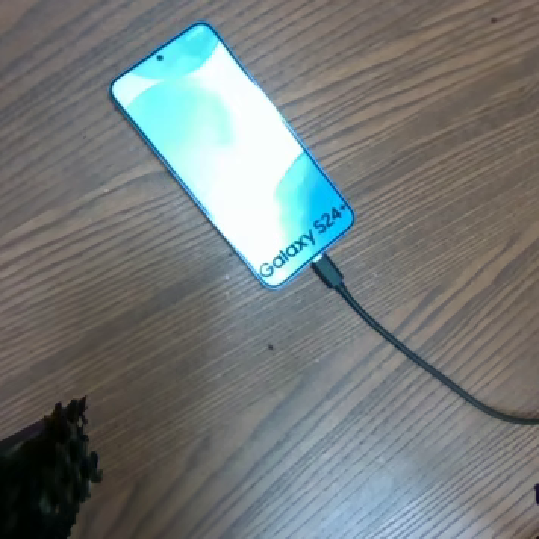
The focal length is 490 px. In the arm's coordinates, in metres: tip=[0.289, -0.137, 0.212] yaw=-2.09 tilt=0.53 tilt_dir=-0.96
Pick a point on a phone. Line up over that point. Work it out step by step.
Phone: at (197, 108)
Where the gripper would land: (236, 324)
Error right in the image ≈ -0.025 m
Error up in the image ≈ 0.133 m
Image right, in the arm's axes = (cos(yaw), sin(yaw)) = (cos(-2.09), sin(-2.09)) = (-0.496, -0.868)
Image up, in the arm's axes = (-sin(yaw), cos(yaw)) = (0.868, -0.496)
Move = error right * image right + error up * image up = -0.025 * (-0.496, -0.868) + 0.133 * (0.868, -0.496) = (0.128, -0.044) m
Goal = tip + move = (0.289, -0.137) + (0.128, -0.044) = (0.417, -0.181) m
Distance to move = sqrt(0.128^2 + (-0.044)^2) = 0.135 m
Lined up already (within 0.02 m)? 0.135 >= 0.02, so no
